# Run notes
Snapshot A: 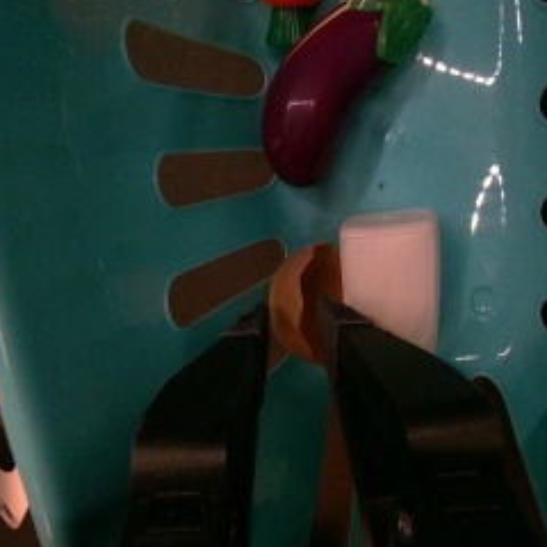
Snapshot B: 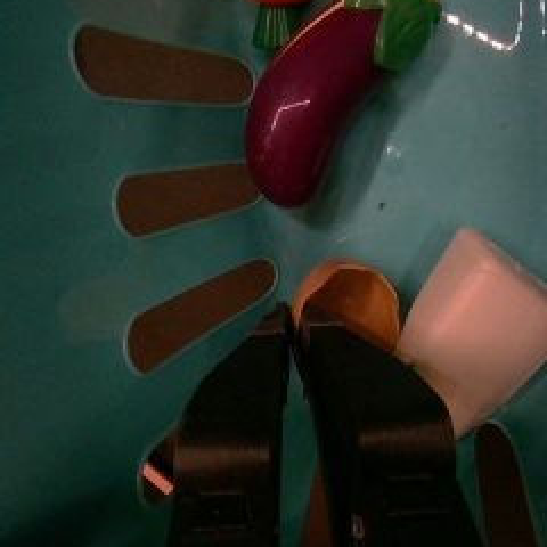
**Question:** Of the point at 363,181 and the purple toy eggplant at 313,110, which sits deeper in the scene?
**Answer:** point at 363,181

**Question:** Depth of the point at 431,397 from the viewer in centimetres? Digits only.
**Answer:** 8

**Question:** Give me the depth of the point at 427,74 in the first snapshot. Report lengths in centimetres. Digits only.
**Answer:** 15

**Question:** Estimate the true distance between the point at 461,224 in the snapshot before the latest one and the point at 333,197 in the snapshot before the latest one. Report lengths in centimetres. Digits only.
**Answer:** 6

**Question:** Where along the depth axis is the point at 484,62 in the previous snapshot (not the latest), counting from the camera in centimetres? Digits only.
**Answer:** 15

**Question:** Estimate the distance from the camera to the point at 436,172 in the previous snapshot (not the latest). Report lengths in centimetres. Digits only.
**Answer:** 16

